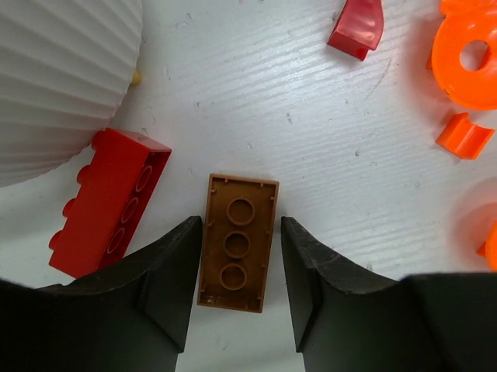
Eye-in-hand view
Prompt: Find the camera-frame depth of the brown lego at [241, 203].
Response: Approximately 5.7 inches

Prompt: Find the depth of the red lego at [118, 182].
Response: Approximately 4.8 inches

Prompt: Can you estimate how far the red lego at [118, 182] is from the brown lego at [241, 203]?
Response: Approximately 2.2 inches

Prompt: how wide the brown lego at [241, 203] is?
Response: Approximately 1.2 inches

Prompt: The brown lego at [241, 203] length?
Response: Approximately 2.5 inches

